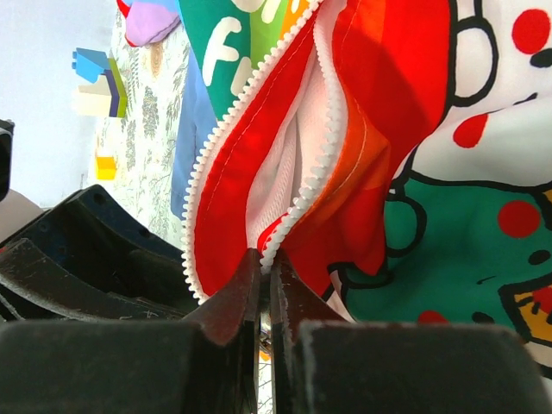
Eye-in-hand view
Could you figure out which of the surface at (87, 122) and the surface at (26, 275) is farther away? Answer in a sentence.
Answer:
Between the surface at (87, 122) and the surface at (26, 275), the one lying at greater depth is the surface at (87, 122).
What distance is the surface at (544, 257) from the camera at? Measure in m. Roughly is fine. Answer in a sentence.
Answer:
From the lens, the surface at (544, 257) is about 0.10 m away.
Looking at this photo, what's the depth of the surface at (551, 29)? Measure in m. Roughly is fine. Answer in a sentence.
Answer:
The surface at (551, 29) sits 0.09 m from the camera.
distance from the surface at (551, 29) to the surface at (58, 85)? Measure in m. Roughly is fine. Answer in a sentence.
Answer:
The real-world distance between the surface at (551, 29) and the surface at (58, 85) is approximately 0.67 m.
